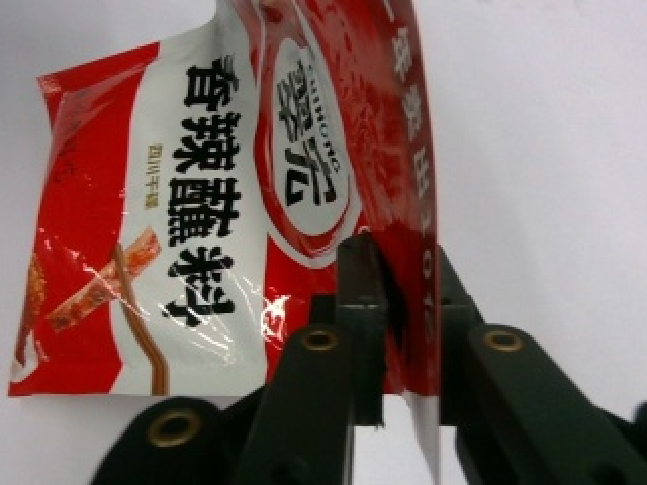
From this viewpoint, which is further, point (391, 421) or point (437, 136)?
point (437, 136)

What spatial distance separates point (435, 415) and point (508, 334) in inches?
0.73

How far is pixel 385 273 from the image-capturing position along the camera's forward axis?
0.091 metres

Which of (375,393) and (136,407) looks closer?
(375,393)

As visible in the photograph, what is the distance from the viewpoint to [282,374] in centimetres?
6.3

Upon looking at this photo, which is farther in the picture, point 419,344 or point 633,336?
point 633,336

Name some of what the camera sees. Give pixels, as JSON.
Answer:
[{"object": "packet", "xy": [225, 190]}]

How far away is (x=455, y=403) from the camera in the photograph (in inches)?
2.95

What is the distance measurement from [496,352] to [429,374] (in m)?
0.012

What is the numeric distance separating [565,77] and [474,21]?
0.223ft

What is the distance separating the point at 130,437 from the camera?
0.055m

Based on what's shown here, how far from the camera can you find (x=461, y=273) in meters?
0.221

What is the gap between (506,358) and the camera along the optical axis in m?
0.064

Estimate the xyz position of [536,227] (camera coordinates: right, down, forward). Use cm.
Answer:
(11.7, -0.8, 23.4)

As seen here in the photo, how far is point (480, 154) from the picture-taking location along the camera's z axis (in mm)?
244

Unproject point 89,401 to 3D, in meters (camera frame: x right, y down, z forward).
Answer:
(-0.097, 0.066, 0.188)

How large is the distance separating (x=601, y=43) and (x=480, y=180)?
0.145 metres

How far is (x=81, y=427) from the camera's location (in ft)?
0.605
